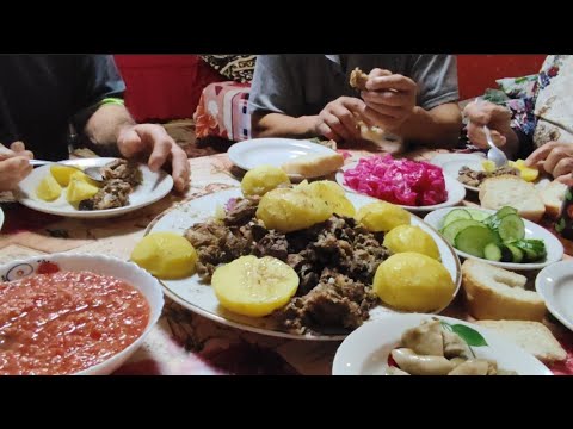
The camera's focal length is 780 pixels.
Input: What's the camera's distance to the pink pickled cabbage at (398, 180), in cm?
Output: 109.2 centimetres.
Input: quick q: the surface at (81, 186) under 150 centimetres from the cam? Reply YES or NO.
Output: YES.
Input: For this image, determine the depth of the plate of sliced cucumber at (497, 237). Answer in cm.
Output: 94.4 centimetres.
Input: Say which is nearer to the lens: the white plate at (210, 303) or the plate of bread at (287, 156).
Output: The white plate.
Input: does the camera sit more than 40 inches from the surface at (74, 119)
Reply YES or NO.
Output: YES.
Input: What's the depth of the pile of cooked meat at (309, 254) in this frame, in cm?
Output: 83.4 centimetres.
